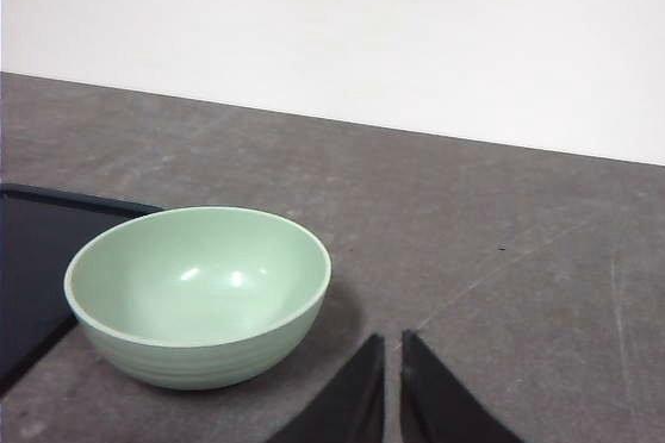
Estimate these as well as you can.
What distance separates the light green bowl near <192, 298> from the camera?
355 mm.
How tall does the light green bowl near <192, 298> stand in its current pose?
56 mm.
